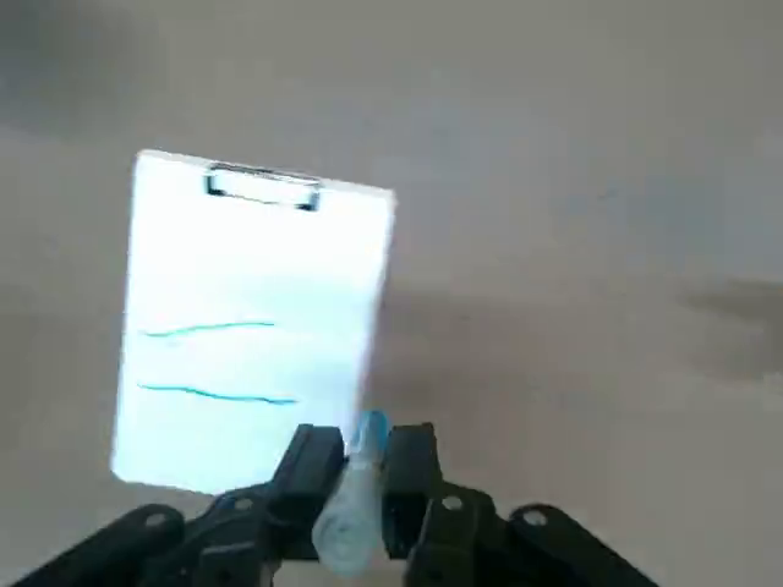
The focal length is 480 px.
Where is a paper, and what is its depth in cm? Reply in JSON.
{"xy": [257, 317], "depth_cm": 42.1}
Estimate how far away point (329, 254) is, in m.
0.411
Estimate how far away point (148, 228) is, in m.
0.408
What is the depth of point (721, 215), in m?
0.409
